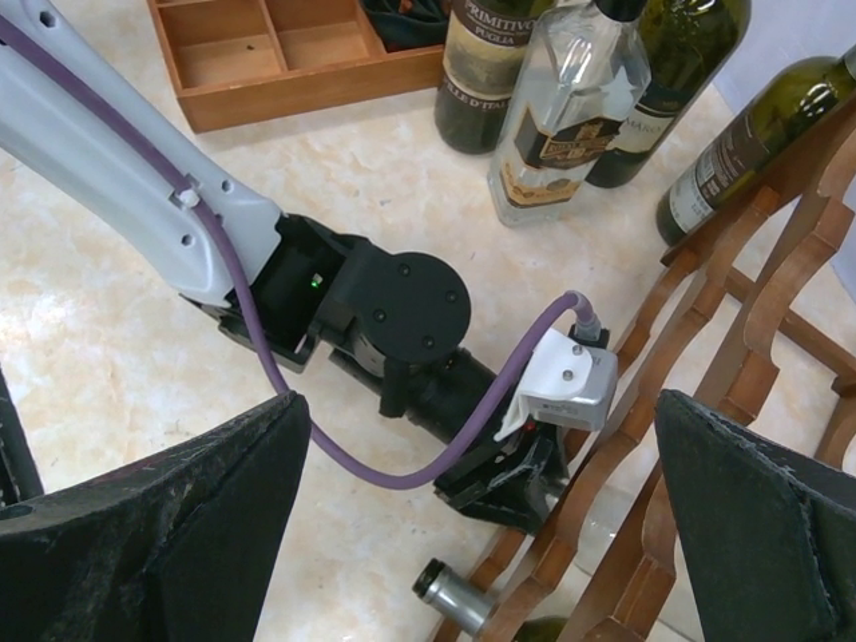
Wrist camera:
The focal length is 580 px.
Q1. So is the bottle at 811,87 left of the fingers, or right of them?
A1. right

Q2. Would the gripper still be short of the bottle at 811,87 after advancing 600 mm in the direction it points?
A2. No.

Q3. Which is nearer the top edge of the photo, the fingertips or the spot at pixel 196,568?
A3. The fingertips.

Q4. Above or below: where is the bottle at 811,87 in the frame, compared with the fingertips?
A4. Above.

